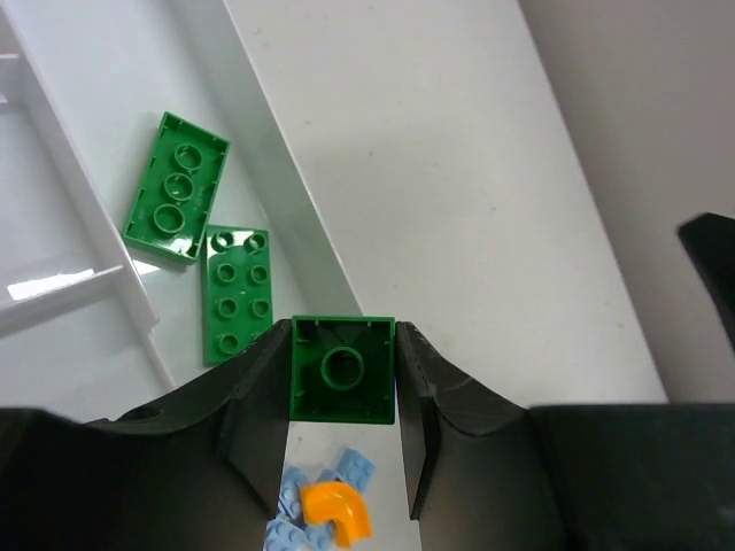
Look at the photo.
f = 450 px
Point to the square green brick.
<342, 370>
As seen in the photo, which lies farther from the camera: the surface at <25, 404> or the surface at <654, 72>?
It would be the surface at <654, 72>.
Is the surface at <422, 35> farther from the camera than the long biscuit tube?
I can't spot any long biscuit tube.
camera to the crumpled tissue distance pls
I can't answer that: there isn't a crumpled tissue in the photo.
